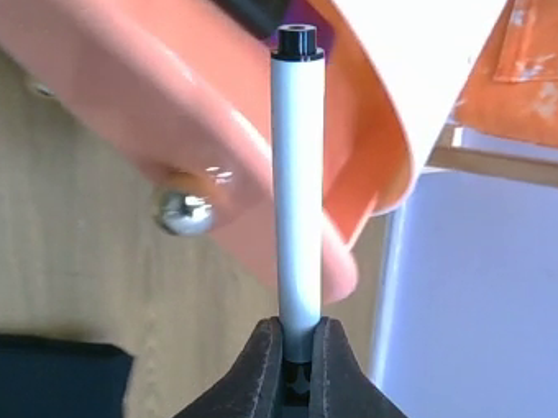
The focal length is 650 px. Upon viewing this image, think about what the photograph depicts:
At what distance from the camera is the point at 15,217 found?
0.401 meters

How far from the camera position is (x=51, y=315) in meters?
0.429

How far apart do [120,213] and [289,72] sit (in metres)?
0.356

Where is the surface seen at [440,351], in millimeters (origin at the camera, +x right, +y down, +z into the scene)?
(181, 159, 699)

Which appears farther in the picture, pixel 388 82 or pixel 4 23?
pixel 388 82

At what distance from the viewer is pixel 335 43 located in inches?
11.40

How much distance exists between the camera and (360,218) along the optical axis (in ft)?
0.988

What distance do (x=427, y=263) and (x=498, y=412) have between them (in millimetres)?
176

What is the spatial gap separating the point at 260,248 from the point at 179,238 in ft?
0.832

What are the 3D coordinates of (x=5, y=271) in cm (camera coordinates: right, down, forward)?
(-16.5, 3.8, 40.2)

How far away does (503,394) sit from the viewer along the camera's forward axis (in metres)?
0.649

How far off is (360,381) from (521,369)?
1.952 ft

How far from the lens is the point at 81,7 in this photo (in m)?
0.164

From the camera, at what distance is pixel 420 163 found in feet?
0.856

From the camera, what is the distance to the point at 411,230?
2.335ft

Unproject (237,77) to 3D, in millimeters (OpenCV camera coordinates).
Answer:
(-16, -52, 262)

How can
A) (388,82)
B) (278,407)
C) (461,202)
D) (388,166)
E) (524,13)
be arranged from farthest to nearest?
(461,202) → (524,13) → (388,166) → (388,82) → (278,407)

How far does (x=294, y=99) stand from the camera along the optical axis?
117 mm

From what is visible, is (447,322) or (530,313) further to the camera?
(447,322)

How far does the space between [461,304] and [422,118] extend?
473 millimetres

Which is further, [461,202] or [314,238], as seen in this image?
[461,202]

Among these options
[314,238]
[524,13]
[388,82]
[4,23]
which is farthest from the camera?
[524,13]

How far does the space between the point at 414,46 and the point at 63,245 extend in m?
0.285
